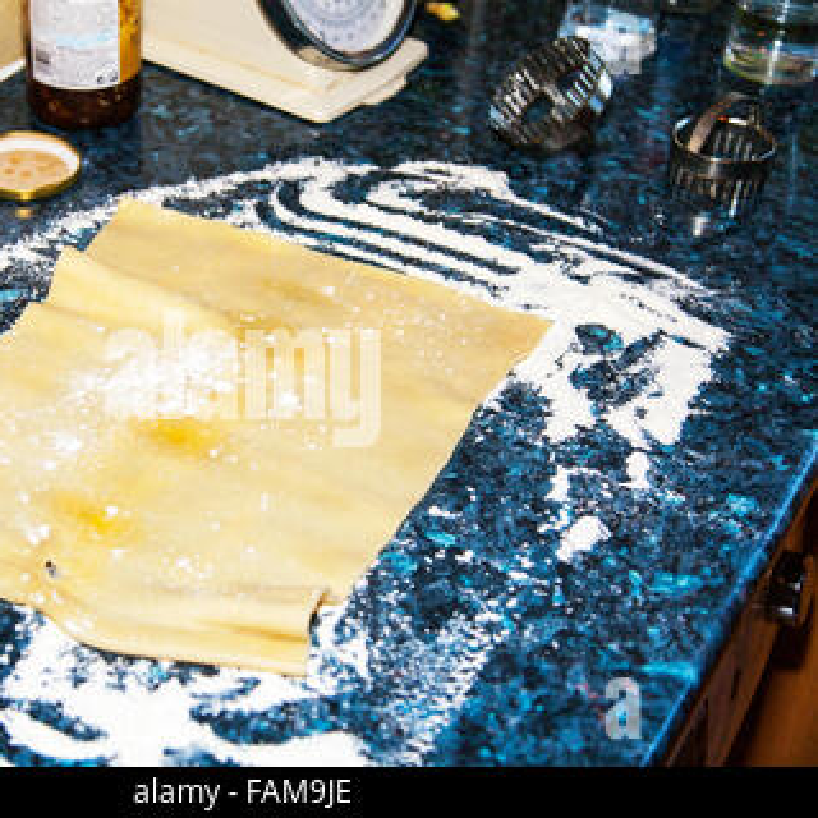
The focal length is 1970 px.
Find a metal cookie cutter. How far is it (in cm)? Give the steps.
Pixel: (722, 154)
Edge pixels: (701, 198), (750, 98)
Size in the image = √((750 − 701)² + (198 − 98)²) = 111 px
Physical size ≈ 6.5 cm
Depth = focal length × physical size / size in the image = 1970 × 6.5 / 111 = 115.4 cm
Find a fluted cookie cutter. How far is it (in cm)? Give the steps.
Pixel: (553, 95)
Edge pixels: (502, 136), (599, 60)
Size in the image = √((599 − 502)² + (136 − 60)²) = 123 px
Physical size ≈ 7.4 cm
Depth = focal length × physical size / size in the image = 1970 × 7.4 / 123 = 118.5 cm
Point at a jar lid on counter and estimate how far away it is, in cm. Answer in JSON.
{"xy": [21, 164], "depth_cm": 113.6}
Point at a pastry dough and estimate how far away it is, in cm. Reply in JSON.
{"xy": [198, 463], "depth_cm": 94.1}
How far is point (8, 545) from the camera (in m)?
0.902
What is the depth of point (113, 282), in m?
1.033
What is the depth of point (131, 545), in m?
0.904
